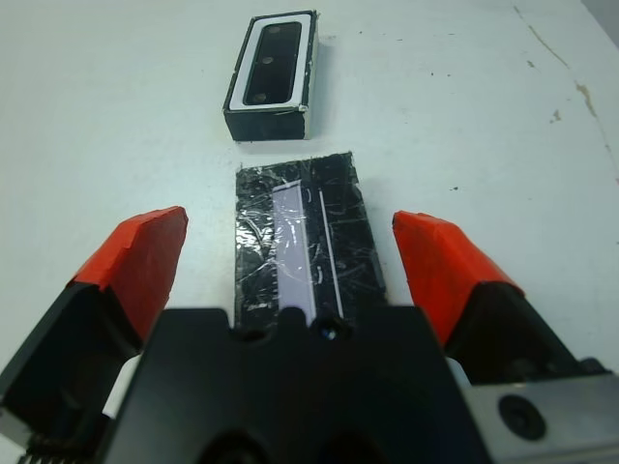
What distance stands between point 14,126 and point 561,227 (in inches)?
14.86

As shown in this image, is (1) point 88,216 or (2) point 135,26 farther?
(2) point 135,26

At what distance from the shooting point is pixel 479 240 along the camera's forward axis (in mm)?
130

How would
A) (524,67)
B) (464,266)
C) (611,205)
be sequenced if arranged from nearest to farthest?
(464,266) < (611,205) < (524,67)

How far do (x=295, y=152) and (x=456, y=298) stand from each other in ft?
0.403

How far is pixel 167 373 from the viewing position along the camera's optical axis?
49 mm

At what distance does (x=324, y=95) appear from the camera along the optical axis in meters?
0.192

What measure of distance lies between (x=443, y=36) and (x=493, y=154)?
111 millimetres

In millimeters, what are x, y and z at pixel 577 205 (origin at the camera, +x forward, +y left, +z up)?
(130, -131, 17)

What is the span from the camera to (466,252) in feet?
0.267

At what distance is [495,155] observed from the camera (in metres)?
0.149

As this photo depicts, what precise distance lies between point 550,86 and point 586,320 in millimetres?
139

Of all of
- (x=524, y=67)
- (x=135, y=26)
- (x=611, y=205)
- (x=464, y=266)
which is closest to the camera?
(x=464, y=266)

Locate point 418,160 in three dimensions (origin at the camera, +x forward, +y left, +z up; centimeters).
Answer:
(15.5, -6.8, 4.4)

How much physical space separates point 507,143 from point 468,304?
122mm

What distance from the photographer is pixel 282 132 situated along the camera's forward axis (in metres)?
0.172

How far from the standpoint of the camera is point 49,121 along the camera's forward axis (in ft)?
0.754

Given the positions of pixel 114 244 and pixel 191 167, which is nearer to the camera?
pixel 114 244

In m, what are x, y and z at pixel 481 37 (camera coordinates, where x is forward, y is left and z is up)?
(0.194, -0.130, 0.140)

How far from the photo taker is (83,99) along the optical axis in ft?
0.778

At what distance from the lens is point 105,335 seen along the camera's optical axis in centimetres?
7.5

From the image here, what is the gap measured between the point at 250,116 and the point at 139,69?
6.02 inches
